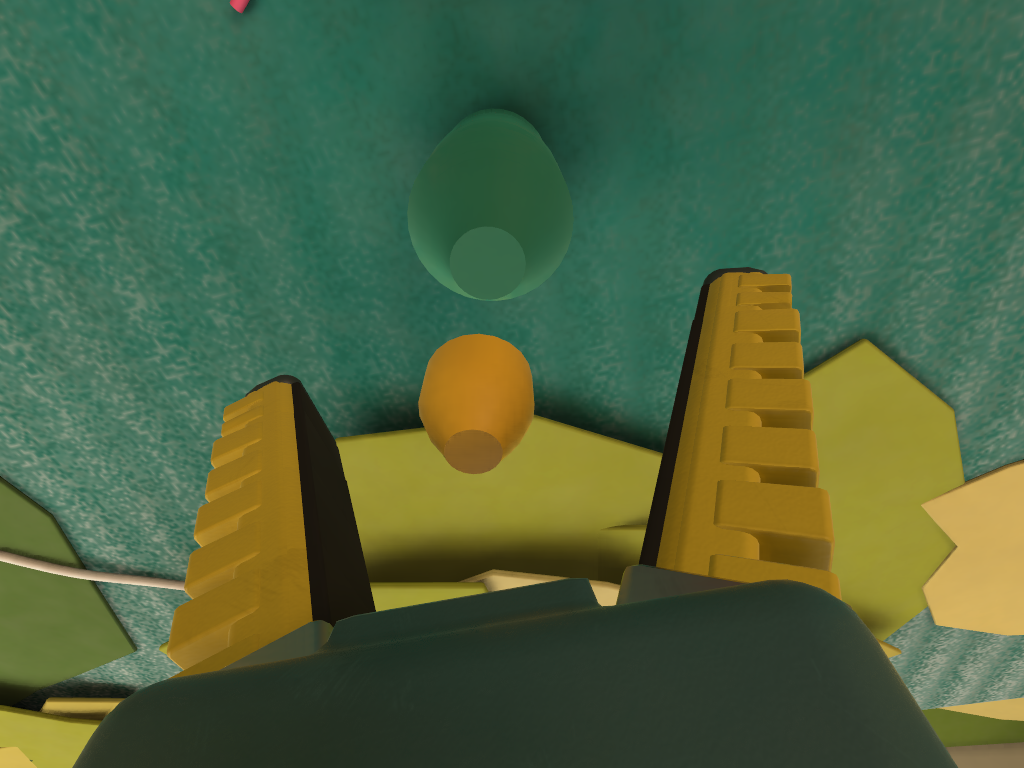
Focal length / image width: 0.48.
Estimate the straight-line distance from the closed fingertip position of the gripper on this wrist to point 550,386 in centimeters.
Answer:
22.7

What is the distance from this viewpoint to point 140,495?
421 mm

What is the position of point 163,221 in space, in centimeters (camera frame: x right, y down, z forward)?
(-20.4, -9.5, 29.7)

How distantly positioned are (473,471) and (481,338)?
0.084 ft

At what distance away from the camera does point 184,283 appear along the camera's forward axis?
1.045 ft

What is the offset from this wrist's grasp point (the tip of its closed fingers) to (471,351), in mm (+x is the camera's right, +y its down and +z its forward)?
(-5, -2, -47)

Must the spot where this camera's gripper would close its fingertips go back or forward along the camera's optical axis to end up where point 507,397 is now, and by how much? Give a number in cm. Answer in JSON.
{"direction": "back", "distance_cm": 5.2}

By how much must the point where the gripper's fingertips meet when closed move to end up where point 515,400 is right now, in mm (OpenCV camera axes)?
(3, 7, -51)

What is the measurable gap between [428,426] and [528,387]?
0.020 m

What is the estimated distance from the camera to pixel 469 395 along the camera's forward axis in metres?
0.087

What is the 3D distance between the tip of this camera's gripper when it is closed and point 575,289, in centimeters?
19.7

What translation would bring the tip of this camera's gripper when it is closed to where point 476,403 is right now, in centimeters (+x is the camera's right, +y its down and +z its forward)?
(-0.3, 0.7, -5.4)

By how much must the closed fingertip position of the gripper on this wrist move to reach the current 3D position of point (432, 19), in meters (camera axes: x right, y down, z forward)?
(-0.036, -0.172, 0.105)

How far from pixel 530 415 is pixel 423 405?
0.020 metres

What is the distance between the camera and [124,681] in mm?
587

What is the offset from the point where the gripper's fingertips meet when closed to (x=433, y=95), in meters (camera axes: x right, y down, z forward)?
(-0.038, -0.146, 0.123)

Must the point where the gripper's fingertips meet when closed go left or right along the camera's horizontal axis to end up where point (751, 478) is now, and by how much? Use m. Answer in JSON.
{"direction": "right", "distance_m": 0.036}

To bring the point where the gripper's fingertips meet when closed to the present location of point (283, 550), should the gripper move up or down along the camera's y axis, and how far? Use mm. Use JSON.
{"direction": "down", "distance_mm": 31}

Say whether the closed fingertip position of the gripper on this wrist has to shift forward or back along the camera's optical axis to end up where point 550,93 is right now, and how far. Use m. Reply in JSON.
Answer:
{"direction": "forward", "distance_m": 0.123}

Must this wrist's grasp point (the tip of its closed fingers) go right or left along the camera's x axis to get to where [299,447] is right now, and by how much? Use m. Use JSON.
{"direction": "left", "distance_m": 0.043}
